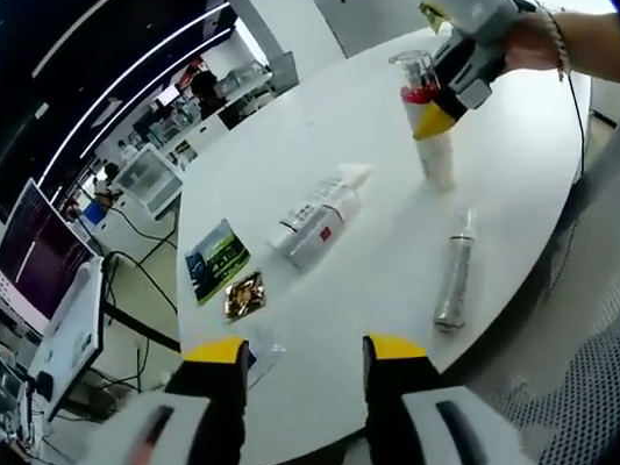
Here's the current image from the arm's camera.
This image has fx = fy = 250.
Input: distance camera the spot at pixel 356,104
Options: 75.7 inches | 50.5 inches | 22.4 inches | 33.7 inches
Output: 22.4 inches
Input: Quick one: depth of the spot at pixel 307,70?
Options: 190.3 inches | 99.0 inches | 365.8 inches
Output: 99.0 inches
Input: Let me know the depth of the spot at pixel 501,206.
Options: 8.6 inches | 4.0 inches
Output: 8.6 inches
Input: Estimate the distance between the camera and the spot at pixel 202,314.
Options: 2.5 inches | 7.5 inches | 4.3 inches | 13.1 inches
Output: 13.1 inches
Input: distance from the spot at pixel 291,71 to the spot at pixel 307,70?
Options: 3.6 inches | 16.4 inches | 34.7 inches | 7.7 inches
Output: 34.7 inches
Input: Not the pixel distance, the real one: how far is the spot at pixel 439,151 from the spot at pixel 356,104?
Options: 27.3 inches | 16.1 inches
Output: 16.1 inches
